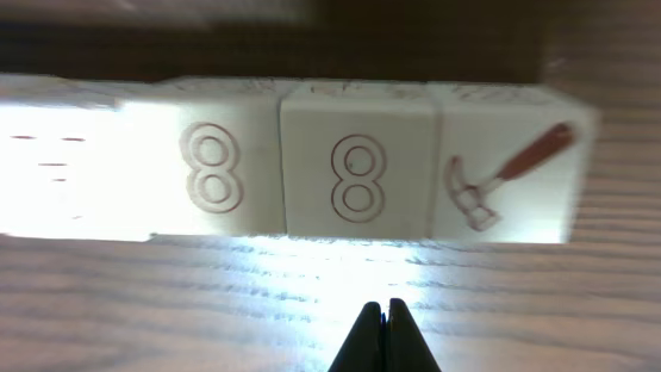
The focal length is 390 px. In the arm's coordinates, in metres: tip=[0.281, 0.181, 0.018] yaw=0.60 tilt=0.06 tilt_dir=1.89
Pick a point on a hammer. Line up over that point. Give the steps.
Hammer: pixel (467, 193)
Where the gripper would land: (376, 271)
Gap right in the picture ~ 0.019 m
Gap up in the picture ~ 0.038 m
Picture right, in the arm's axes = (cos(yaw), sin(yaw)) = (cos(0.60), sin(0.60)) = (0.825, 0.565)
Picture up, in the arm's axes = (-sin(yaw), cos(yaw)) = (-0.565, 0.825)
Move = gap right * picture right + gap up * picture up = 0.019 * (0.825, 0.565) + 0.038 * (-0.565, 0.825) = (-0.006, 0.042) m
Target = tip + move = (0.281, 0.181) + (-0.006, 0.042) = (0.275, 0.223) m
Length of the move = sqrt((-0.006)**2 + 0.042**2) = 0.042 m
Lined up already (within 0.02 m)? 0.042 >= 0.02, so no
